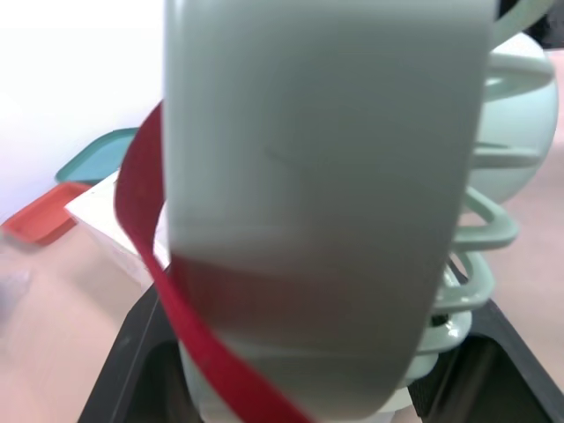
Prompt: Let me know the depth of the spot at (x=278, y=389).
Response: 68 millimetres.

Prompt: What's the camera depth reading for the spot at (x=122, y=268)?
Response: 368 millimetres.

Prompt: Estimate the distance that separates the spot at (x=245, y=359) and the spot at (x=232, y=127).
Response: 43 millimetres.

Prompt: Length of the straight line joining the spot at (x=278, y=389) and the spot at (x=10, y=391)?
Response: 335 millimetres.

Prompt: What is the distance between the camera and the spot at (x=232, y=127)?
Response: 52 millimetres.

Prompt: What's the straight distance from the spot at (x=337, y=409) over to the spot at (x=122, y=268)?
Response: 350 millimetres.

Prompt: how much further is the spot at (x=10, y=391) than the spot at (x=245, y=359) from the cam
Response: 220 millimetres.

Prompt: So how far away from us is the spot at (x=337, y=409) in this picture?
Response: 71 millimetres.

